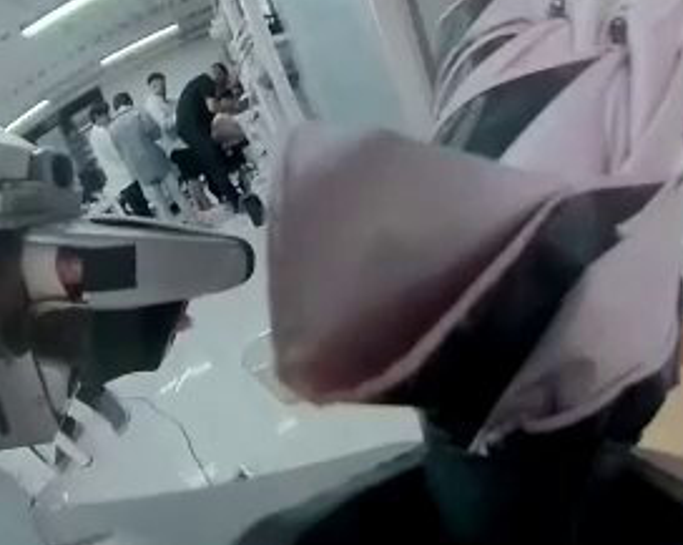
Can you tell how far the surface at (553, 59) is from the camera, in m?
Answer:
0.068 m.
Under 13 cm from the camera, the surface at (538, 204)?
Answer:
Yes.
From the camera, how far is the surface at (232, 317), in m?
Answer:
2.203 m.
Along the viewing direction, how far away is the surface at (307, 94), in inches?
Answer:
33.2 in.
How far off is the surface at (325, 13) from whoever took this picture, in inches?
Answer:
19.7 in.
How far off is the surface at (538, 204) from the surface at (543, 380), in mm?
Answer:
34 mm.
